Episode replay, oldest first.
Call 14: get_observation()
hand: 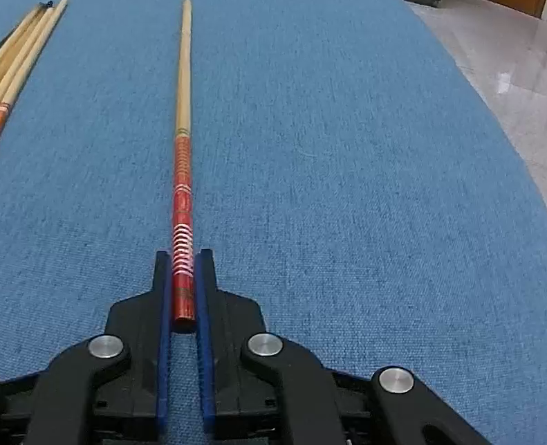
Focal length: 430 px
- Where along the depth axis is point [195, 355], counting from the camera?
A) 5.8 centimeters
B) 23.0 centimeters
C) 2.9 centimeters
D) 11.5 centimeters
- D
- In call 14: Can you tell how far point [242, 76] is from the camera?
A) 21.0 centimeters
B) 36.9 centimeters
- A
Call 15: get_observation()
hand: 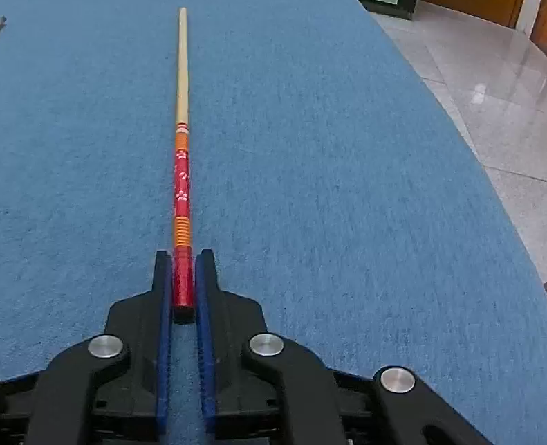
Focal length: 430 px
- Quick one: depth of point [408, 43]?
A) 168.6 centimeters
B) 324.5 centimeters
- A
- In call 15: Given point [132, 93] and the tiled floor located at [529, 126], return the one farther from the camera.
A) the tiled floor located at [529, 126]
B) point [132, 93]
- A
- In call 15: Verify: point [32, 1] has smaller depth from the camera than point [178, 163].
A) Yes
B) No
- B
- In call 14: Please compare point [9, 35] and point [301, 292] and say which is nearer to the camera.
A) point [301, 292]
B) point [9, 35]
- A
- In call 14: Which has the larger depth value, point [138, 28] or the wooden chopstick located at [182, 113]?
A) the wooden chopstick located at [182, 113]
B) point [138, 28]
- B
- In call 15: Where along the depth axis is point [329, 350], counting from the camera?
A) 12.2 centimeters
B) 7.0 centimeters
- A
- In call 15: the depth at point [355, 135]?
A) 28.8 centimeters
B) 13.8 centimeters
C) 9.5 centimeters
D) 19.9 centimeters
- D
